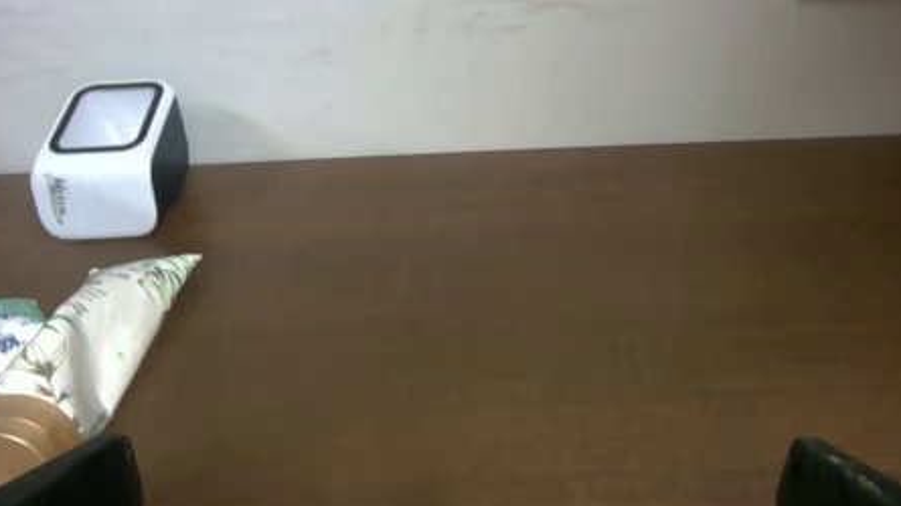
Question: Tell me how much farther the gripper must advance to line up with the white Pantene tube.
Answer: To be level with the white Pantene tube, the gripper must still advance 17.0 cm.

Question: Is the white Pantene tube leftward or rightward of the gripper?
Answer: To bring the tool in line with the white Pantene tube, nudge it left.

